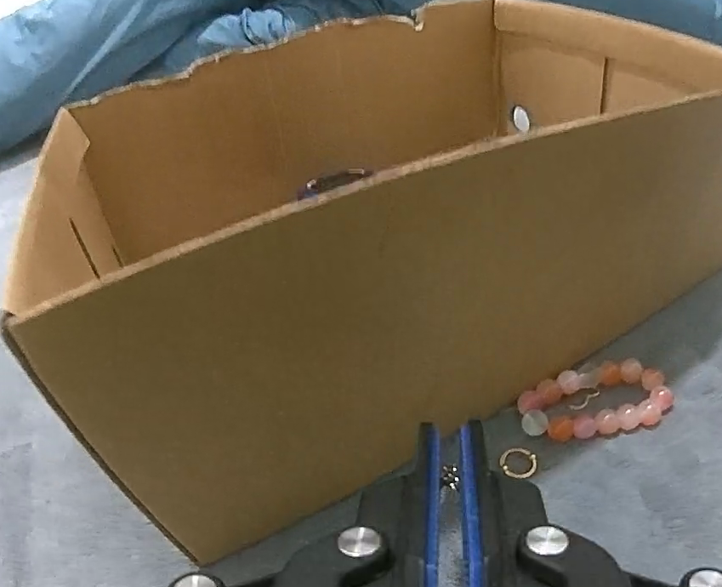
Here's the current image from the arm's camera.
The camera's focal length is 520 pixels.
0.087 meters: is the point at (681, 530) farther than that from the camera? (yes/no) Yes
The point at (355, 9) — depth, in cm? That's 60.8 centimeters.
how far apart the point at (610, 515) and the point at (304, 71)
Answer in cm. My estimate is 28.0 centimeters.
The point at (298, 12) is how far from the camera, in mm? That's 614 millimeters.
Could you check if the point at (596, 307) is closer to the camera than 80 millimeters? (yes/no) No
